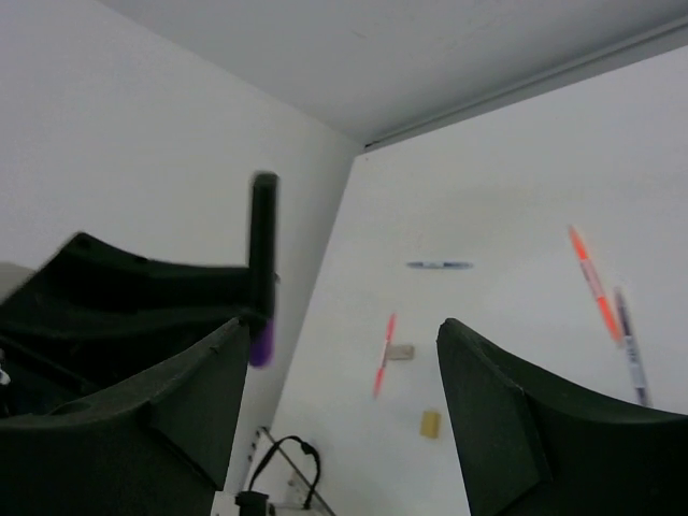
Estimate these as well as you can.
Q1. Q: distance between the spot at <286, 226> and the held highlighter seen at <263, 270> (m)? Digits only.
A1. 0.889

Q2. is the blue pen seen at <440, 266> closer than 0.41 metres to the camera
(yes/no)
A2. No.

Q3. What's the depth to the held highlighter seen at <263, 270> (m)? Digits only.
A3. 0.205

